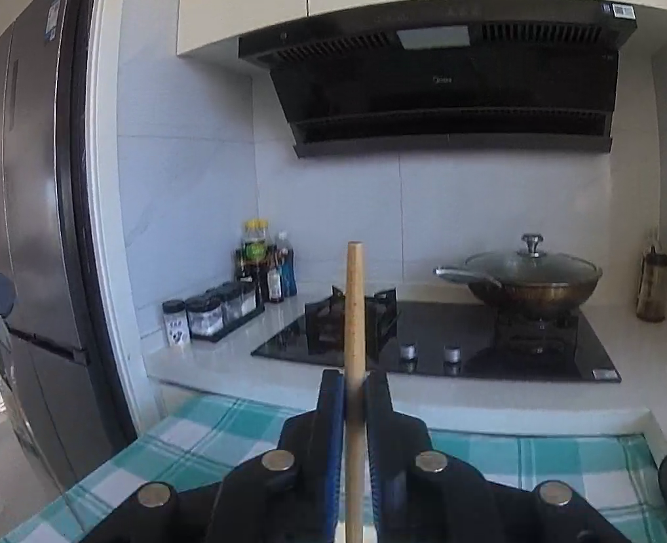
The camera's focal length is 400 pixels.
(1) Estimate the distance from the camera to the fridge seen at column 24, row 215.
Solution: 88.6 cm.
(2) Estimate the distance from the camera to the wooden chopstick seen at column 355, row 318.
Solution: 13.4 cm.
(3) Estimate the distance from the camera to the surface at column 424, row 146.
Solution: 99.9 cm.
